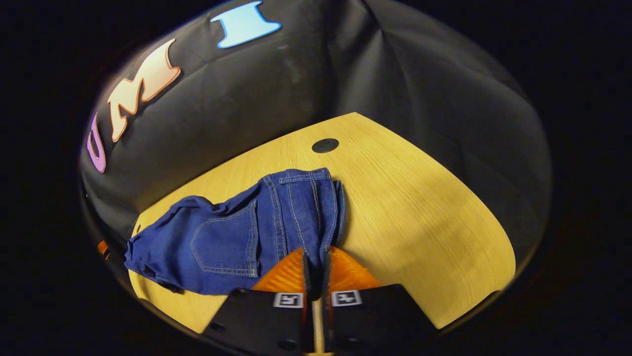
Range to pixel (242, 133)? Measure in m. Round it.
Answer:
About 0.42 meters from the camera.
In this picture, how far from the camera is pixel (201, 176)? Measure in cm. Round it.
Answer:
Pixel (201, 176) sits about 44 centimeters away.
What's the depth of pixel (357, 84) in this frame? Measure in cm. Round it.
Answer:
Roughly 42 centimeters from the viewpoint.
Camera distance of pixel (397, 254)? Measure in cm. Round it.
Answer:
Roughly 13 centimeters.
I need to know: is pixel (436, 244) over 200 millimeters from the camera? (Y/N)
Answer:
N
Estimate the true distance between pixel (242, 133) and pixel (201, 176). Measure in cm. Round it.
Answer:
Straight line: 22 centimeters.
